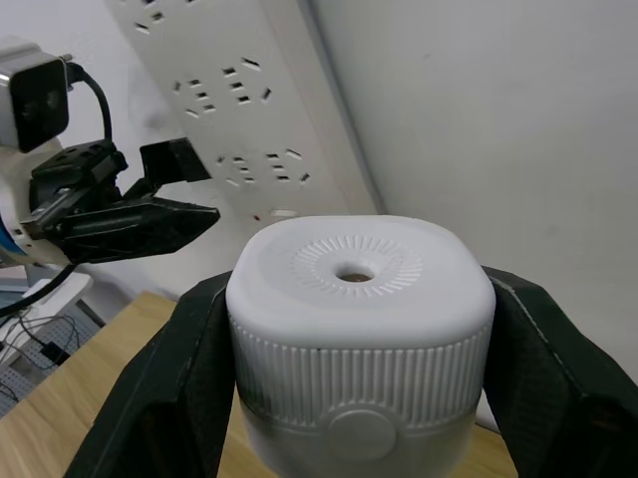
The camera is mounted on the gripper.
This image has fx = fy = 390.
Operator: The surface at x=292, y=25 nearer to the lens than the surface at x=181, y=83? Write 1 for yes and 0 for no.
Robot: 1
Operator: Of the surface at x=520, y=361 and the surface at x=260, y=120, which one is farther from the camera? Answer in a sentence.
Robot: Between the surface at x=260, y=120 and the surface at x=520, y=361, the object deeper in the scene is the surface at x=260, y=120.
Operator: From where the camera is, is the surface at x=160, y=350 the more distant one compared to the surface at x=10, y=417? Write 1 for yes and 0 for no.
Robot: 0
